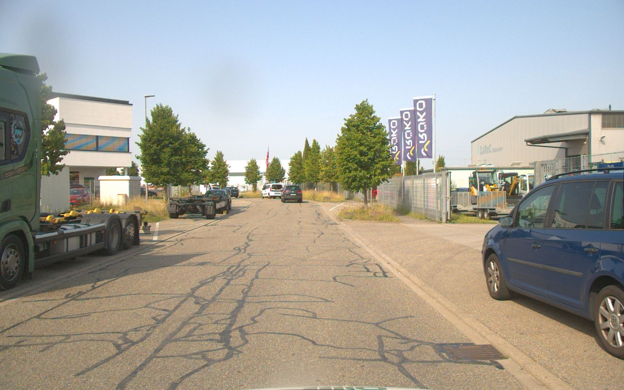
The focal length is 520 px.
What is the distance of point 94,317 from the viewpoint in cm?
673

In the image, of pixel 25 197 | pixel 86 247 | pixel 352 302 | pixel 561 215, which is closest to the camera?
pixel 561 215

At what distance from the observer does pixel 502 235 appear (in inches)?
284

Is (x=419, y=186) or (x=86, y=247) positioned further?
(x=419, y=186)

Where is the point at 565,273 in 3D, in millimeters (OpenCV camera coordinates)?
(2646, 834, 5591)

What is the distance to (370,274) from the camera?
9994mm

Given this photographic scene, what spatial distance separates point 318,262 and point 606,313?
723 cm

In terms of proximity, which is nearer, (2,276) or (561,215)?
(561,215)

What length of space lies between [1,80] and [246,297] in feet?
16.9

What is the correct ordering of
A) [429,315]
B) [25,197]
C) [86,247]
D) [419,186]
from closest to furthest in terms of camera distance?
[429,315] < [25,197] < [86,247] < [419,186]

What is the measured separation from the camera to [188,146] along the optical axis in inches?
1264

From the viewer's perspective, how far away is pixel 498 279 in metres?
7.29

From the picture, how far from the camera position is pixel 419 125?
27.7m

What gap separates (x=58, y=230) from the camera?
10.4 meters

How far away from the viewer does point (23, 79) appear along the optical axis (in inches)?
357

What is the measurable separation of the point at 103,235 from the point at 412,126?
72.9ft

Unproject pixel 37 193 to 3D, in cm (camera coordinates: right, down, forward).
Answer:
(-501, 3, 940)

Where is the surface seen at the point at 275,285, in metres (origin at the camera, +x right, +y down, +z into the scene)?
(-0.70, 1.49, 8.80)

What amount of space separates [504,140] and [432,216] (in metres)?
49.1

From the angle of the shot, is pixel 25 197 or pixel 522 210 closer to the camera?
pixel 522 210

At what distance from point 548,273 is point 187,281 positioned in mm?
5881

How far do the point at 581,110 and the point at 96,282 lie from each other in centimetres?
5110

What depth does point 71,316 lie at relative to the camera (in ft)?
22.1
